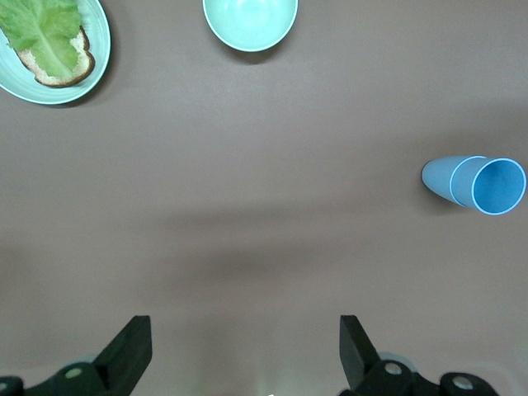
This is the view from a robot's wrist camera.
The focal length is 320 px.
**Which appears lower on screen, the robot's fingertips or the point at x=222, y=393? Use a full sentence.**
The point at x=222, y=393 is lower in the picture.

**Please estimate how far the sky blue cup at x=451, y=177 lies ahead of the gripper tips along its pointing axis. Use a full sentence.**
In the gripper's forward direction, the gap from the tips to the sky blue cup at x=451, y=177 measures 32.0 cm.

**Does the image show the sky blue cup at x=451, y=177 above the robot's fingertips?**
Yes.

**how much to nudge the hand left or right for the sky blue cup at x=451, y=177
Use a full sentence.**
The side offset from the fingertips to the sky blue cup at x=451, y=177 works out to 28.7 cm to the right.

